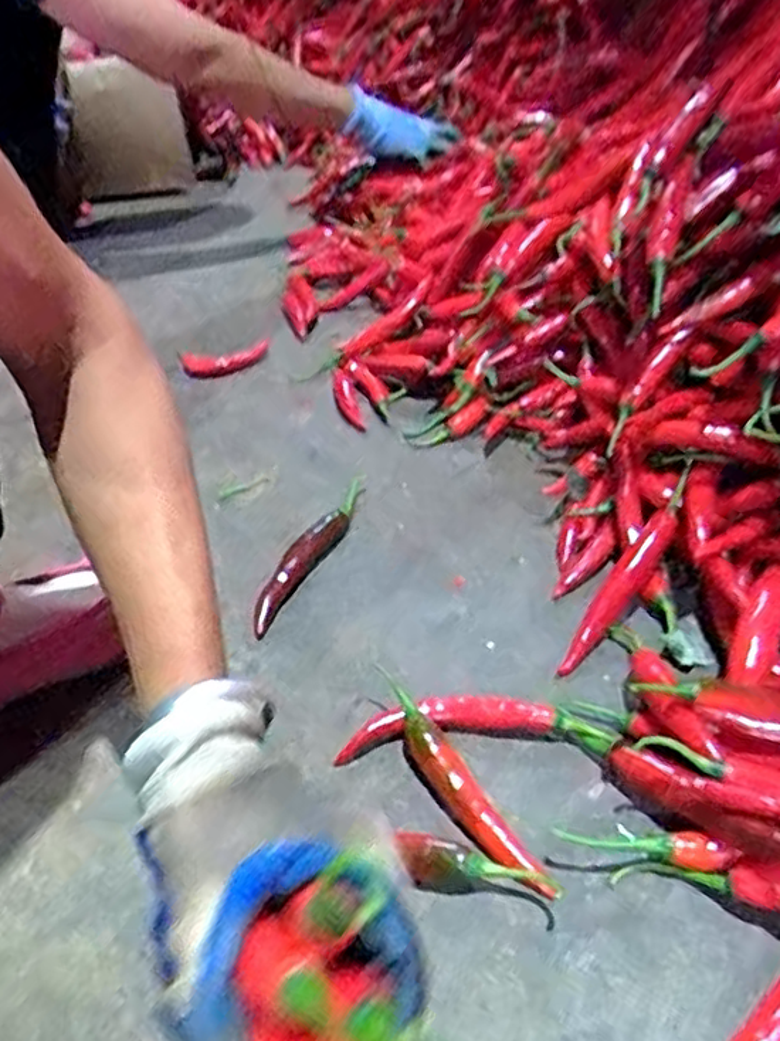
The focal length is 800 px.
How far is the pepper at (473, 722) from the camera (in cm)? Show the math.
Endpoints: (334, 758), (609, 731)
Actual size: about 15.4 cm
Size in pixels = sqrt((609 - 334)^2 + (758 - 731)^2) = 276 px
Depth = focal length * actual size / size in pixels = 800 * 15.4 / 276 = 44.6 cm
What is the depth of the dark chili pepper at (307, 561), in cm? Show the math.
Endpoints: (361, 486), (253, 622)
Actual size: about 12.7 cm
Size in pixels = sqrt((361 - 253)^2 + (622 - 486)^2) = 174 px
Depth = focal length * actual size / size in pixels = 800 * 12.7 / 174 = 58.4 cm
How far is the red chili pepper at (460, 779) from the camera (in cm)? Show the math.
Endpoints: (391, 687), (550, 900)
Actual size: about 14.1 cm
Size in pixels = sqrt((550 - 391)^2 + (900 - 687)^2) = 266 px
Depth = focal length * actual size / size in pixels = 800 * 14.1 / 266 = 42.4 cm
